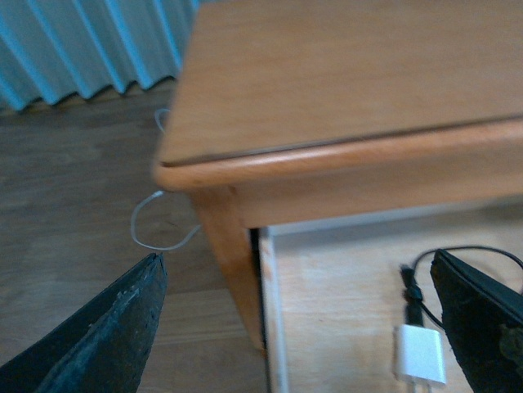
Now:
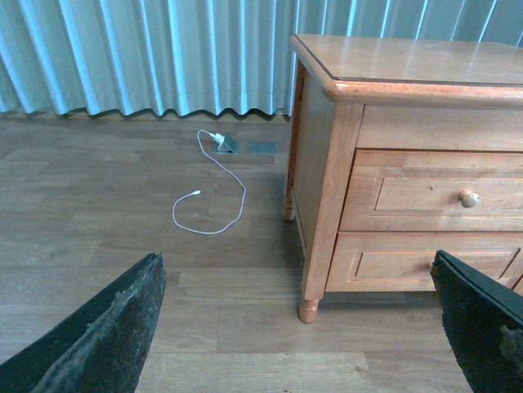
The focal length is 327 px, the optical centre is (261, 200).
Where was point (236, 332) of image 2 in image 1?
[193, 378]
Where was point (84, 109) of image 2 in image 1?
[41, 99]
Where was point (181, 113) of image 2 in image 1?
[144, 85]
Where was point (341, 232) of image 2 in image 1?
hidden
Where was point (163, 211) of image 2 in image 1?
[122, 225]
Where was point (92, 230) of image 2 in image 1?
[49, 260]
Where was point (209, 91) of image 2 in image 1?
[169, 55]
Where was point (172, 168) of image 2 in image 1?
[135, 163]
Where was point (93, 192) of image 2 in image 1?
[51, 209]
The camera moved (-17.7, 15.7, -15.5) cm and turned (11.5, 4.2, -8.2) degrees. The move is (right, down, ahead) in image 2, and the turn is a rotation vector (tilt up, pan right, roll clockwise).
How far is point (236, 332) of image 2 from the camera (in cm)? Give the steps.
In image 1: (193, 378)
Lens distortion: small
With the camera's turn undone = (193, 378) rotated by (-11.5, -4.2, 8.2) degrees = (121, 464)
Shift in y = 464 - 332 = 132 px
Pixels from centre = 464 - 200 = 264 px
Depth = (focal length * move down - pixels from centre * move ahead) / shift = (327 * 15.7 - 264 * (-15.5)) / 132 = (5133.9 - (-4092)) / 132 = 9225.9 / 132 = 69.9 cm
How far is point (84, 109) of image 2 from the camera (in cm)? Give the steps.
In image 1: (41, 99)
Lens distortion: small
With the camera's turn undone = (41, 99) rotated by (-11.5, -4.2, 8.2) degrees = (29, 133)
Shift in x = 29 - 84 = -55 px
Pixels from centre = 29 - 261 = -232 px
Depth = (focal length * move right - pixels from centre * move ahead) / shift = (327 * (-17.7) - (-232) * (-15.5)) / (-55) = (-5787.9 - 3596) / (-55) = -9383.9 / (-55) = 170.6 cm
